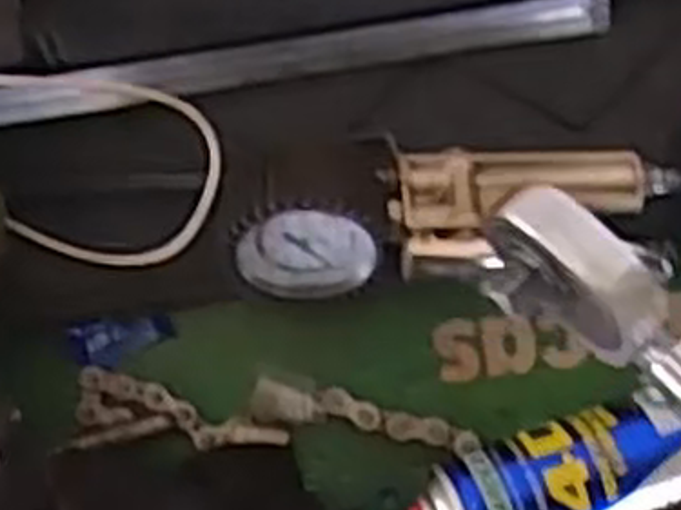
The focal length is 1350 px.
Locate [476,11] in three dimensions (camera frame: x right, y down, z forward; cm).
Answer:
(5.9, -10.7, 59.4)

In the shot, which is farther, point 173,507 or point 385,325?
point 385,325

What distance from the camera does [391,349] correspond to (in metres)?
0.63

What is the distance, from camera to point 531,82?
606 millimetres

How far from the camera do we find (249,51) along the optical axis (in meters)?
0.59

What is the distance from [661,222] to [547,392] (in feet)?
0.31

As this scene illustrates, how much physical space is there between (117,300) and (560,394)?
20.9 centimetres

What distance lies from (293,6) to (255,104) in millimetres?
50

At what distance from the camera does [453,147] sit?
589mm

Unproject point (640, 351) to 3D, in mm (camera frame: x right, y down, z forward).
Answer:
(86, 28, 395)

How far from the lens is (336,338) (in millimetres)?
634

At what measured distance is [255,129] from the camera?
610 millimetres

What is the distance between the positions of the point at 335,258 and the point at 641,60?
0.542ft

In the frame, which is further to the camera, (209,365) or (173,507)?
(209,365)

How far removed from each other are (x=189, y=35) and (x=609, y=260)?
26.0cm

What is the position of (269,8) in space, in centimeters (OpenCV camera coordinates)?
(-3.1, -10.7, 58.4)

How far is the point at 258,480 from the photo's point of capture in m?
0.56

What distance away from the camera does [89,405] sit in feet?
2.05

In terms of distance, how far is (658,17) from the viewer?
60.4 centimetres
